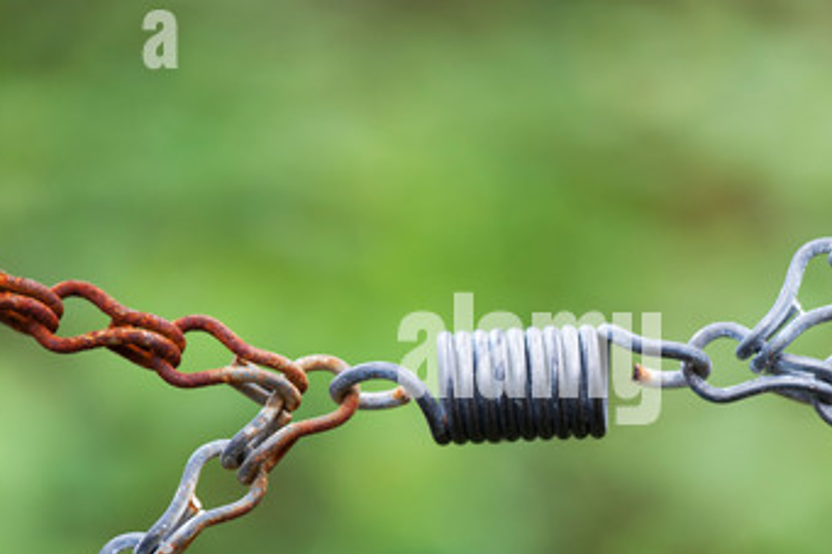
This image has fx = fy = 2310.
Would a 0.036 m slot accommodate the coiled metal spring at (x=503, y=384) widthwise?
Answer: Yep.
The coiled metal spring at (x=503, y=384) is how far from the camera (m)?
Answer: ~0.317 m.
